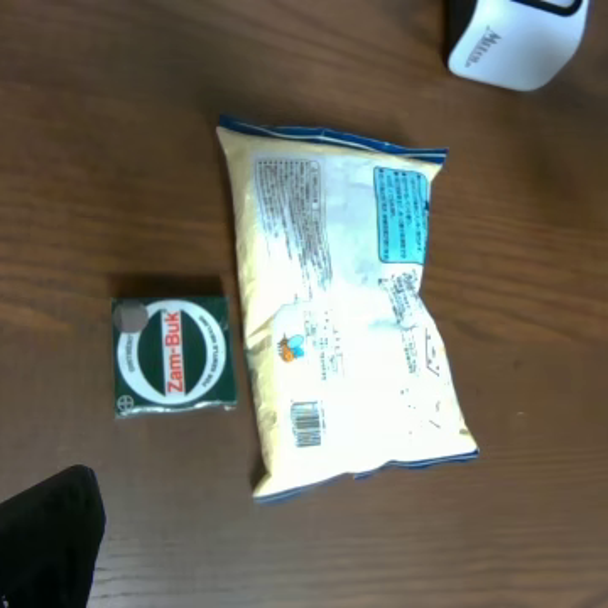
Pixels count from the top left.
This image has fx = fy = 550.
What's the distance from my viewpoint to the small green square Zam-Buk tin seen at x=173, y=331 (m)? Answer in a sentence.
Answer:
The small green square Zam-Buk tin seen at x=173, y=331 lies at roughly 0.295 m from the camera.
how wide the small green square Zam-Buk tin seen at x=173, y=331 is (m)? Answer in a sentence.
Answer:
To grasp the small green square Zam-Buk tin seen at x=173, y=331, the gripper must open about 0.060 m.
What's the distance from my viewpoint to the snack bag seen at x=360, y=414 (m)? Answer in a sentence.
Answer:
The snack bag seen at x=360, y=414 is at a depth of 0.306 m.
How much is the distance from the small green square Zam-Buk tin seen at x=173, y=331 to the snack bag seen at x=360, y=414 (m)? Answer in a sentence.
Answer:
Taking depth into account, the small green square Zam-Buk tin seen at x=173, y=331 and the snack bag seen at x=360, y=414 are 0.112 m apart.
